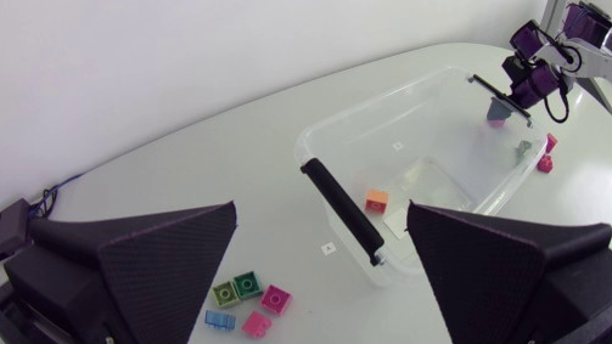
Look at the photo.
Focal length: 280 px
Prompt: What depth does the camera see the orange brick at (376, 198) at (inches)? Answer in JSON.
Response: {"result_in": 15.7}

Prompt: How far apart, point to point, are the spot at pixel (194, 28) and the container at (454, 111) (inches)? Answer in JSON.
Response: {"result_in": 19.0}

